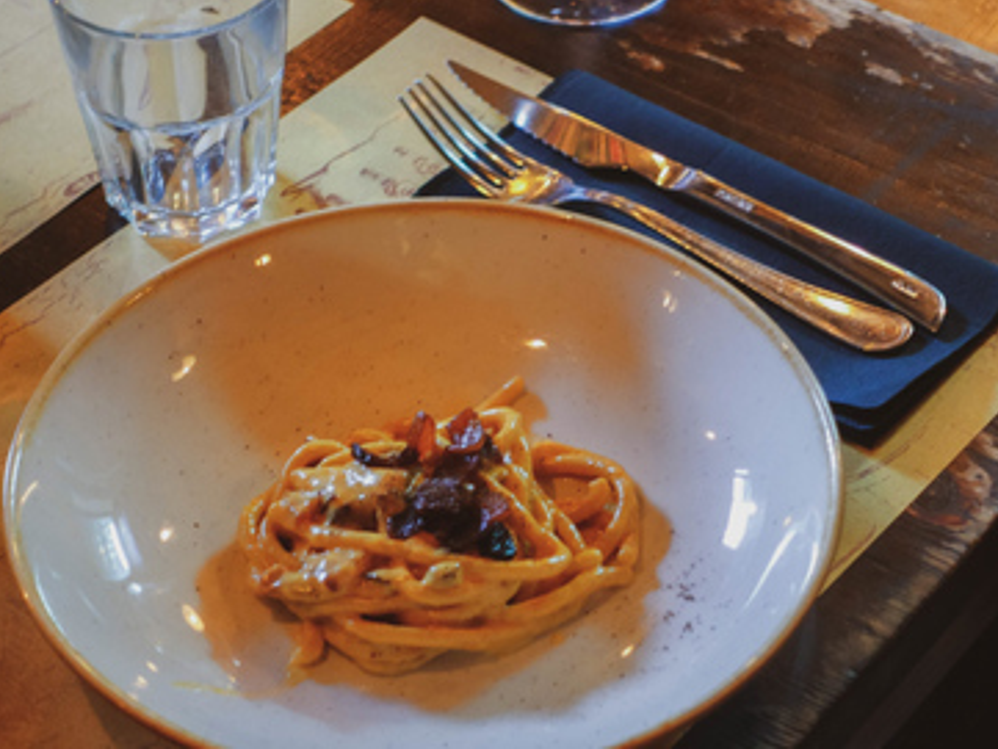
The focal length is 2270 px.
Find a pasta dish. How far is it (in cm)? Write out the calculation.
Location: (438, 537)
Endpoints: (250, 562), (637, 512)
Size in pixels = sqrt((637 - 250)^2 + (562 - 512)^2) = 390 px
Real size ≈ 10.9 cm
Depth = focal length * real size / size in pixels = 2270 * 10.9 / 390 = 63.4 cm
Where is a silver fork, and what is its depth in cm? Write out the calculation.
Location: (557, 186)
Endpoints: (402, 103), (905, 341)
Size in pixels = sqrt((905 - 402)^2 + (341 - 103)^2) = 556 px
Real size ≈ 18.8 cm
Depth = focal length * real size / size in pixels = 2270 * 18.8 / 556 = 76.8 cm
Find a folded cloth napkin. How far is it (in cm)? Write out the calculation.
Location: (819, 205)
Endpoints: (543, 95), (963, 355)
Size in pixels = sqrt((963 - 543)^2 + (355 - 95)^2) = 494 px
Real size ≈ 16.0 cm
Depth = focal length * real size / size in pixels = 2270 * 16.0 / 494 = 73.5 cm
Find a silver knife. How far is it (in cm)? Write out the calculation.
Location: (709, 189)
Endpoints: (449, 62), (941, 305)
Size in pixels = sqrt((941 - 449)^2 + (305 - 62)^2) = 549 px
Real size ≈ 18.4 cm
Depth = focal length * real size / size in pixels = 2270 * 18.4 / 549 = 76.1 cm
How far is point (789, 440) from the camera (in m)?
0.64
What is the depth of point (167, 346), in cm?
67.1
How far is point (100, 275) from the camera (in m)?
0.74
